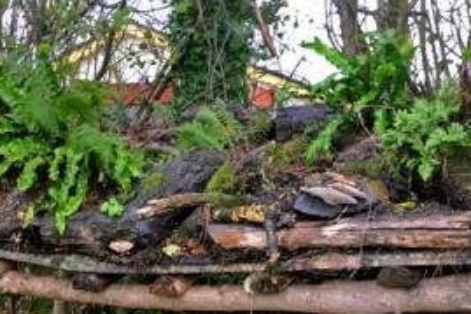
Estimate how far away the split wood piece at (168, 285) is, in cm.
332.6
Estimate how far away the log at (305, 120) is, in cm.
416.4
